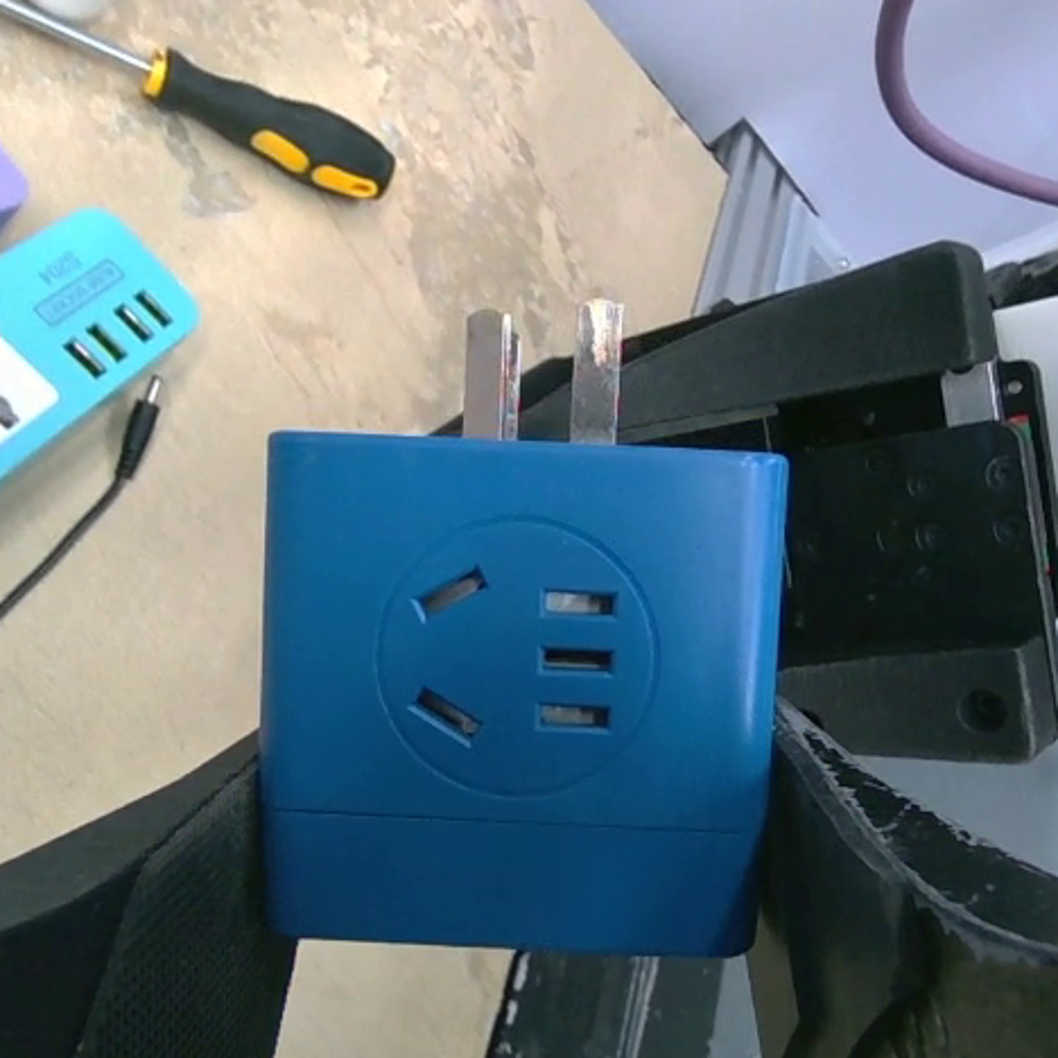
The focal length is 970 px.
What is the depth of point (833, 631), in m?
0.20
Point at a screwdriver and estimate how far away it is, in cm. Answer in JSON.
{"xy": [306, 141], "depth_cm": 39.0}
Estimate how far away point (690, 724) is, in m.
0.11
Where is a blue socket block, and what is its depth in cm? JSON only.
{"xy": [525, 586], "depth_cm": 11.1}
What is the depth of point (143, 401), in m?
0.32
